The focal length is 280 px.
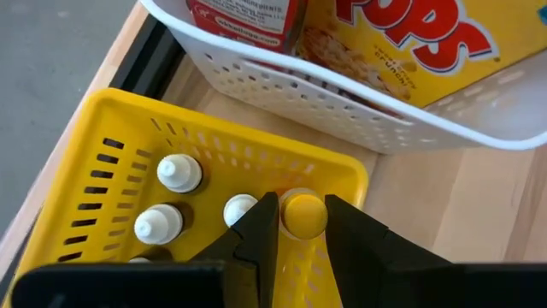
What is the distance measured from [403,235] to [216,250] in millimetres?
137

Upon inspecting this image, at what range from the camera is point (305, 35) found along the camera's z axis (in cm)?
14.7

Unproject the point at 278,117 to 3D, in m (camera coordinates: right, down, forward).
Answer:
(0.001, -0.023, 0.165)

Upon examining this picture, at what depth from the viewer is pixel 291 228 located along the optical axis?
0.097m

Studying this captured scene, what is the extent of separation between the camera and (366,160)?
0.551ft

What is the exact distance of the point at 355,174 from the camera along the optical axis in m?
0.109

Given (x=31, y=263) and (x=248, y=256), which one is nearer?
(x=248, y=256)

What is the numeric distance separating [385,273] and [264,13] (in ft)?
0.276

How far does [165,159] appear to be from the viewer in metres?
0.118

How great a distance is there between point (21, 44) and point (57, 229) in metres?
1.296

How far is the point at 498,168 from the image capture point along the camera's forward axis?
0.173 meters

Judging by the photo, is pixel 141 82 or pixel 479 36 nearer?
pixel 479 36

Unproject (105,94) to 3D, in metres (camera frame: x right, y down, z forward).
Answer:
(-0.067, -0.024, 0.108)

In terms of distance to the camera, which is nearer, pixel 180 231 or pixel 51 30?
pixel 180 231

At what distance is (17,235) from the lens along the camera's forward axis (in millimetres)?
149

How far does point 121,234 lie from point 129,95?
7.8 centimetres

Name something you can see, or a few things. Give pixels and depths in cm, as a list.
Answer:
- yellow slotted plastic bin (95, 162): 11.6 cm
- rounded yellow cap (303, 212): 9.7 cm
- white perforated plastic bin (359, 121): 11.1 cm

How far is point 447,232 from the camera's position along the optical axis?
0.544ft
